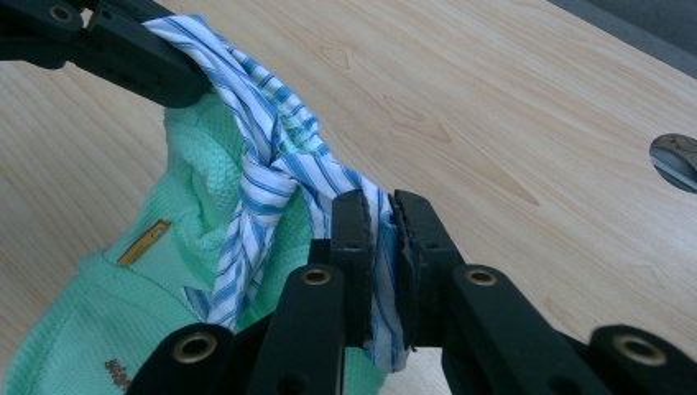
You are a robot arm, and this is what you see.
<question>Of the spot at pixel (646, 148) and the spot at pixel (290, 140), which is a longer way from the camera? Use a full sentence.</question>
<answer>Given the spot at pixel (646, 148) and the spot at pixel (290, 140), the farther one from the lens is the spot at pixel (646, 148).</answer>
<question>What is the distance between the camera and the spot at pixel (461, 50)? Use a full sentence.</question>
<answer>Seen from the camera, the spot at pixel (461, 50) lies at a depth of 29.5 centimeters.</answer>
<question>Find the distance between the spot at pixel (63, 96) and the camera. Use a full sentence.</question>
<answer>In camera coordinates, the spot at pixel (63, 96) has a depth of 26.2 centimeters.</answer>
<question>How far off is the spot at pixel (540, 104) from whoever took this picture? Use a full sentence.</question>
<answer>The distance from the camera to the spot at pixel (540, 104) is 27.2 centimeters.</answer>
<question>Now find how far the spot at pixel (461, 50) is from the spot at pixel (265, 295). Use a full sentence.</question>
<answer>The real-world distance between the spot at pixel (265, 295) and the spot at pixel (461, 50) is approximately 26.3 centimeters.</answer>
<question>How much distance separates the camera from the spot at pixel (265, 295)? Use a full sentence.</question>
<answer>In camera coordinates, the spot at pixel (265, 295) has a depth of 12.0 centimeters.</answer>
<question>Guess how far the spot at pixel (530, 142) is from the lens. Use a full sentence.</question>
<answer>The estimated depth of the spot at pixel (530, 142) from the camera is 25.6 centimeters.</answer>
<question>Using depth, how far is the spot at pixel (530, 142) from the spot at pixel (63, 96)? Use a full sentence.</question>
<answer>From the spot at pixel (530, 142) to the spot at pixel (63, 96) it is 34.3 centimeters.</answer>
